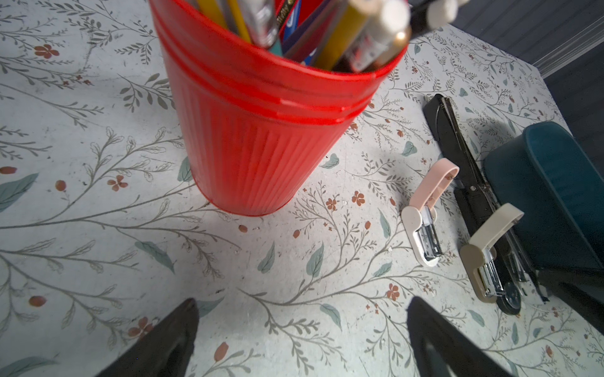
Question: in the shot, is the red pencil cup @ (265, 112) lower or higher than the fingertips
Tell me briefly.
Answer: The red pencil cup @ (265, 112) is higher in the shot.

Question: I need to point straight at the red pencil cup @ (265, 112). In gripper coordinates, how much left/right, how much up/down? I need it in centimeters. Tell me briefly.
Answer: You'd move 1.1 cm left and 7.7 cm up.

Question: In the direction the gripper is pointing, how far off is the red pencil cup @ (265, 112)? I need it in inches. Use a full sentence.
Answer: Moving straight along its axis, the tool tip reaches the level of the red pencil cup @ (265, 112) after 0.5 in.

